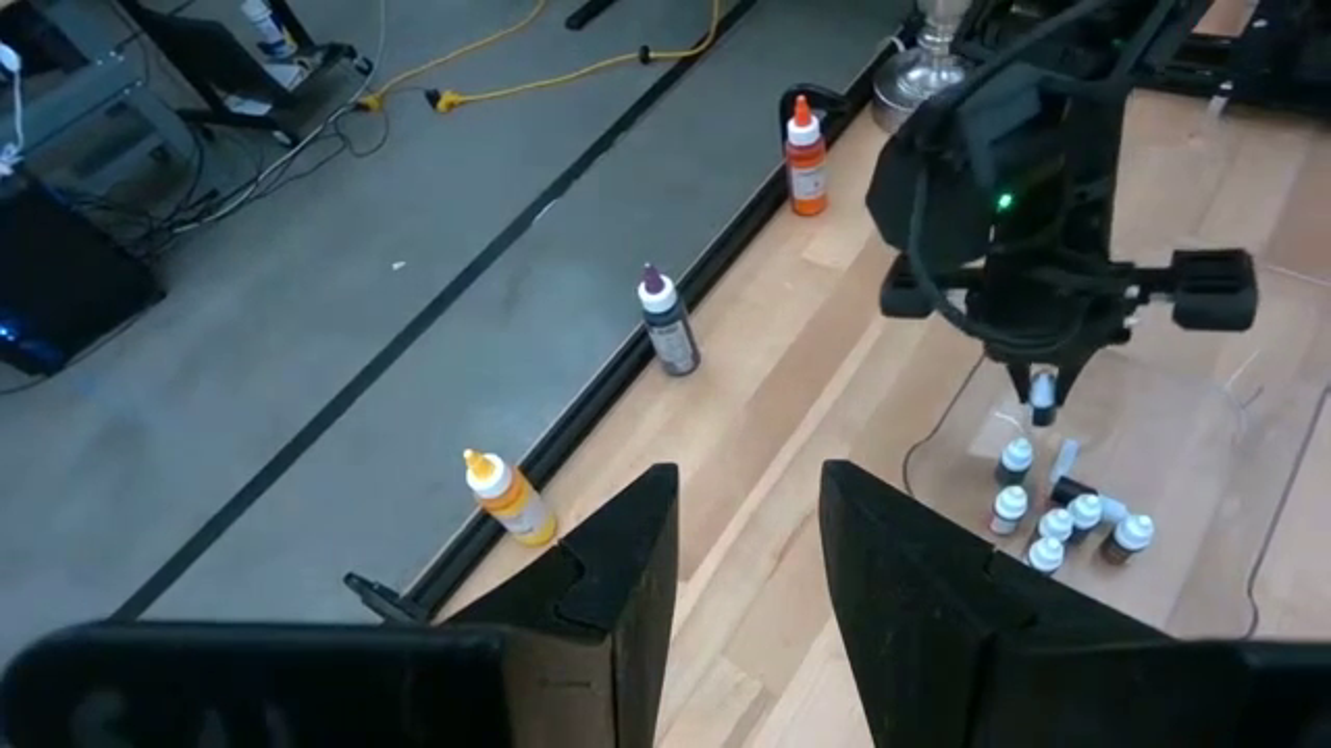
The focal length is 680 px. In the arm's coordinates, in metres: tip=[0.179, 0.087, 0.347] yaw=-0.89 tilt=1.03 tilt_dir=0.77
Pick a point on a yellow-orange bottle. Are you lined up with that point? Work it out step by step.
Yellow-orange bottle: at (502, 487)
Where the gripper would land if lowered straight down: below the image
Error right in the image ≈ -0.172 m
Error up in the image ≈ 0.171 m
Image right, in the arm's axes = (cos(yaw), sin(yaw)) = (cos(-0.89), sin(-0.89)) = (0.629, -0.777)
Image up, in the arm's axes = (-sin(yaw), cos(yaw)) = (0.777, 0.629)
Move = error right × image right + error up × image up = -0.172 × (0.629, -0.777) + 0.171 × (0.777, 0.629) = (0.025, 0.241) m
Goal = tip + move = (0.179, 0.087) + (0.025, 0.241) = (0.204, 0.328) m
Length of the move = √(0.025² + 0.241²) = 0.242 m
Lined up (within 0.02 m)? 0.242 ≥ 0.02, so no
